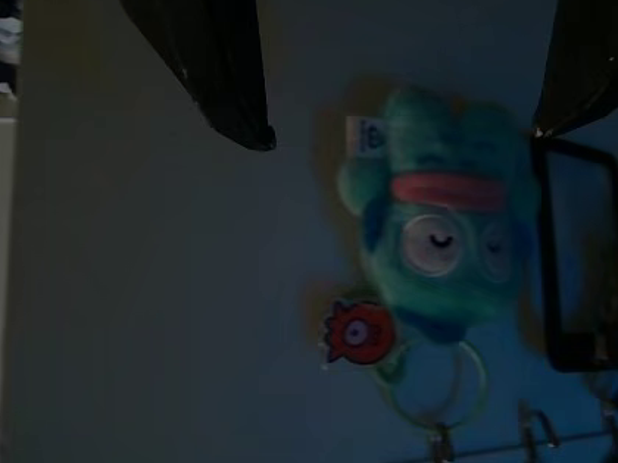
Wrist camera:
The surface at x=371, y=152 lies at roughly 23.5 cm from the camera.
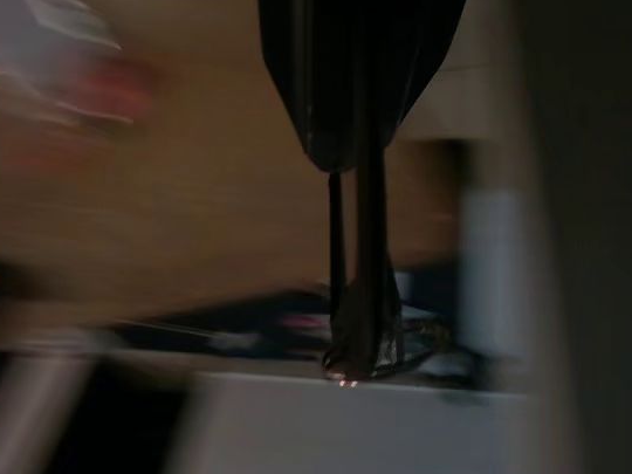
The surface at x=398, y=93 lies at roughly 7.4 cm from the camera.
